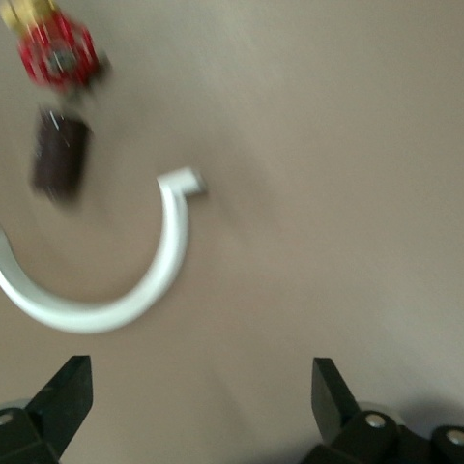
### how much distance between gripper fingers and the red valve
Around 23 centimetres.

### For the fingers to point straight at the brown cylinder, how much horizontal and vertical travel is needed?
Left: 11 centimetres; up: 11 centimetres.

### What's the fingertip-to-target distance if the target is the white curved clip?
Around 15 centimetres.

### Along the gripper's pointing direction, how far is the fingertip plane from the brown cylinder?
Around 12 centimetres.

